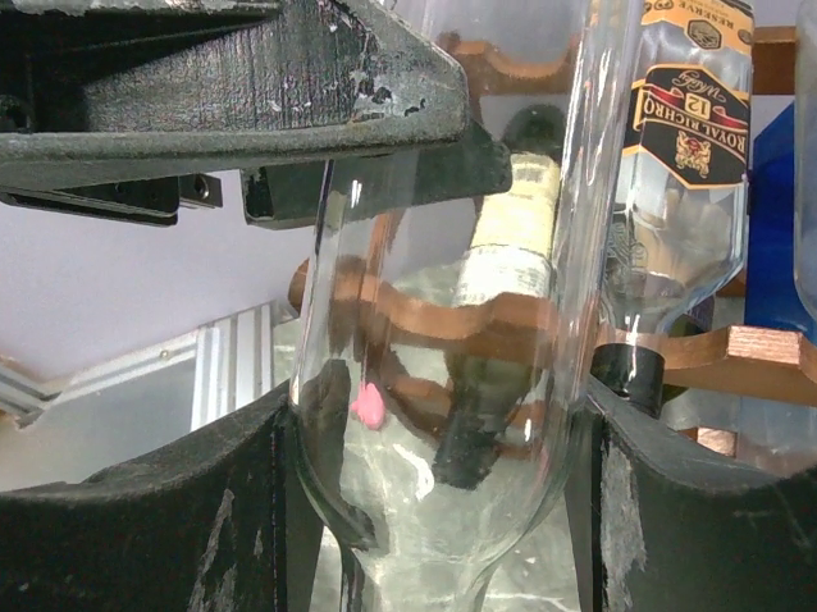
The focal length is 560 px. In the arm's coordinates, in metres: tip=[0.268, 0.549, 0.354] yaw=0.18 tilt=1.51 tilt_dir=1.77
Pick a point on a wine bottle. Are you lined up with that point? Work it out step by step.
Wine bottle: pixel (505, 265)
Spot straight below the gripper: (450, 374)
Error right in the image ≈ 0.022 m
Error up in the image ≈ -0.006 m, ignoring height (the point only appears above the landing spot because of the viewpoint)
Image right, in the arm's axes = (cos(yaw), sin(yaw)) = (cos(0.18), sin(0.18)) = (0.984, 0.179)
Image up, in the arm's axes = (-sin(yaw), cos(yaw)) = (-0.179, 0.984)
Move = error right * image right + error up * image up = 0.022 * (0.984, 0.179) + (-0.006) * (-0.179, 0.984) = (0.023, -0.002) m
New position = tip + move = (0.268, 0.549) + (0.023, -0.002) = (0.291, 0.547) m
Length of the move = sqrt(0.023^2 + (-0.002)^2) = 0.023 m
Lined up (within 0.02 m)? 0.023 >= 0.02, so no
